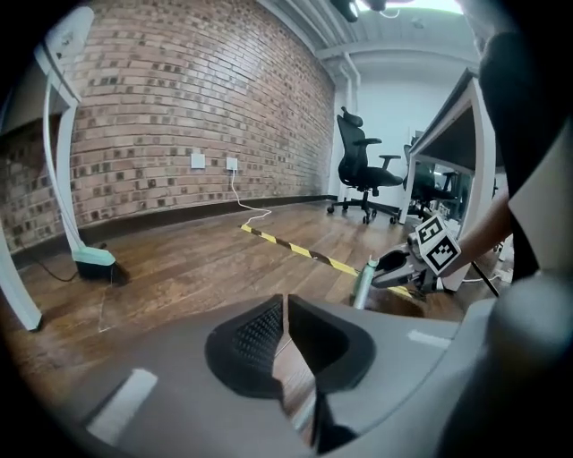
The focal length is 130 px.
Q1. How much more depth does the office chair at pixel (363, 170) have than the point at (190, 131)? Answer in inches. Answer in JSON.
A1. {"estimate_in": 17.9}

Q2. What is the true 3D distance from the point at (399, 241) to the office chair at pixel (363, 170)? Answer in inches. Answer in JSON.
A2. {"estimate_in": 28.1}

Q3. The point at (298, 185): less than 100 in from camera? Answer in JSON.
A3. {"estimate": true}

Q4. The point at (399, 241) and the point at (195, 300): which of them is farther from the lens? Answer in JSON.
A4. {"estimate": "point at (399, 241)"}

Q5. Determine whether the point at (355, 167) is located at a distance greater than 67 in from the camera. Answer in JSON.
A5. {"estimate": false}

Q6. Range to the point at (318, 145)? Answer in inches. Answer in JSON.
A6. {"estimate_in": 72.0}

Q7. Need depth of the point at (191, 180) from the camera. Answer in inches. Answer in JSON.
A7. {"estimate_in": 28.5}

Q8. Find the real distance, not the image one, between the point at (190, 131) and the point at (298, 185). Answer in inches. Answer in JSON.
A8. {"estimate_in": 51.6}

